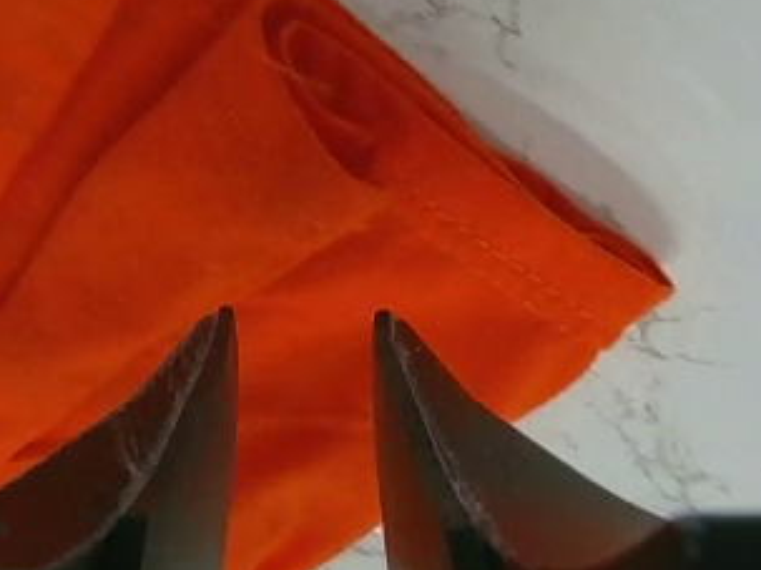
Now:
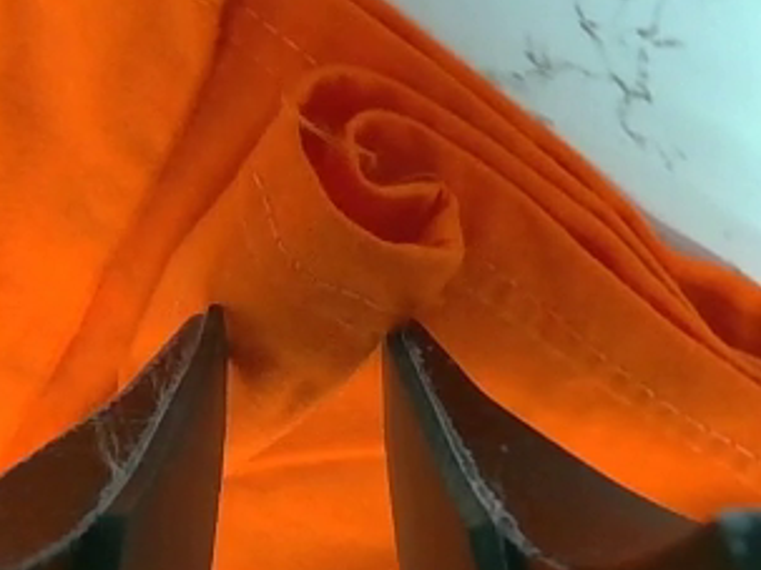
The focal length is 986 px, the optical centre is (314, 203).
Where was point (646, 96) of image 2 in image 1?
[517, 32]
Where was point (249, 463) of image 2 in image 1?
hidden
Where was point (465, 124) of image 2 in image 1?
[381, 52]
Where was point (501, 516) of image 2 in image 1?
on the gripper
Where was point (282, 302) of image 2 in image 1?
[231, 199]
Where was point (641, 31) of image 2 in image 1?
out of view
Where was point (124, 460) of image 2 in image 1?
on the gripper
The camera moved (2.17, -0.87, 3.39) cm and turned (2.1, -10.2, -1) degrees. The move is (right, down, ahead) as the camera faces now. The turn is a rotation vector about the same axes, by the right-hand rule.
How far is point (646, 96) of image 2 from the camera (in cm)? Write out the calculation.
Same point in image 1: (517, 32)
Lens distortion: small
Corrected for the turn = (517, 32) rotated by (-2.1, 10.2, 1) degrees = (710, 66)
Parallax in x = 710 - 646 = 64 px
Pixels from centre = 710 - 314 = 396 px
Depth = (focal length × move right - pixels from centre × move ahead) / parallax = (986 × 2.17 - 396 × 3.39) / 64 = (2139.62 - 1342.44) / 64 = 797.18 / 64 = 12.5 cm
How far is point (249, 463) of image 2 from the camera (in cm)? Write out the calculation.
Same point in image 1: hidden, so can't triangulate
Estimated depth ≈ 17.6 cm
